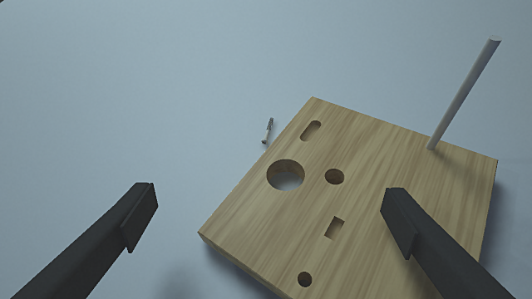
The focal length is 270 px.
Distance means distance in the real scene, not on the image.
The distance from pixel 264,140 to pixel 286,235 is 3 inches.
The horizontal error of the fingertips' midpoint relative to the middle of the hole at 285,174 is 1 inch.
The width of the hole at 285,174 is 1 inch.
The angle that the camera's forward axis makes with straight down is 40 degrees.
